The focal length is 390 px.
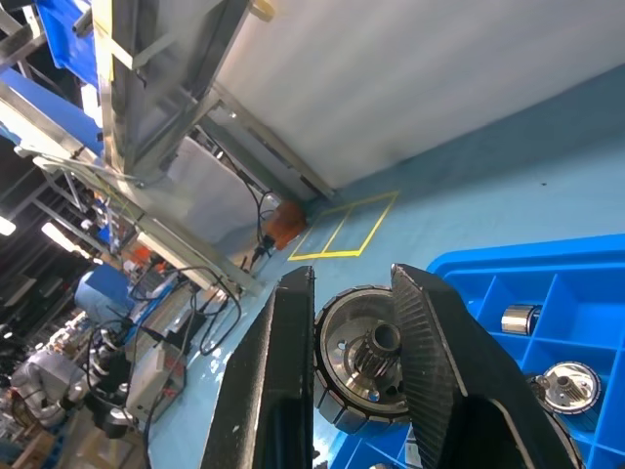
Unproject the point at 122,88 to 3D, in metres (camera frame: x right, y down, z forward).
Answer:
(-0.239, -0.188, 0.489)

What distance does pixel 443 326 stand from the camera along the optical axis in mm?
70

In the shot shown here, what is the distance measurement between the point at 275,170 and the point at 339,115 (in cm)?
31.7

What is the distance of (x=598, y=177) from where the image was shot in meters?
0.391

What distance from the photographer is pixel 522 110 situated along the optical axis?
597 mm

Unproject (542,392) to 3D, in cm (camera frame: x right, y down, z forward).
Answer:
(14.8, 10.0, 24.3)

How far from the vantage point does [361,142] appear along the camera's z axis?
886 mm

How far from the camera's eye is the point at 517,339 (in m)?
0.273

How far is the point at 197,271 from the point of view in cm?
93.1

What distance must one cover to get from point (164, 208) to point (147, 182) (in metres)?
0.069

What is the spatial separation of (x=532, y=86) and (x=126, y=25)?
575 mm

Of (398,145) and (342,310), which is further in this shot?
(398,145)

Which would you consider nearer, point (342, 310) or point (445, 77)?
point (342, 310)

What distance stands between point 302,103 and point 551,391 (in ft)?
2.540

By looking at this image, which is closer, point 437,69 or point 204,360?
point 437,69

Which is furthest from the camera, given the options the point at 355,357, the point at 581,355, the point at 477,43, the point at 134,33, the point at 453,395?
the point at 477,43

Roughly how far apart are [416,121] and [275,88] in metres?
0.333

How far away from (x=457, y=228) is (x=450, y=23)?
1.097ft

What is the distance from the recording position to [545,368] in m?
0.257

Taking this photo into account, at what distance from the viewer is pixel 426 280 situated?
8.4cm

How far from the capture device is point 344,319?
4.01 inches

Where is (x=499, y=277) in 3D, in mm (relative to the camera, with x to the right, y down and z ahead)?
(160, 35, 323)

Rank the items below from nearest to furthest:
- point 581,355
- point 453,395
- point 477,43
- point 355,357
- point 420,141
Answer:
point 453,395 → point 355,357 → point 581,355 → point 477,43 → point 420,141
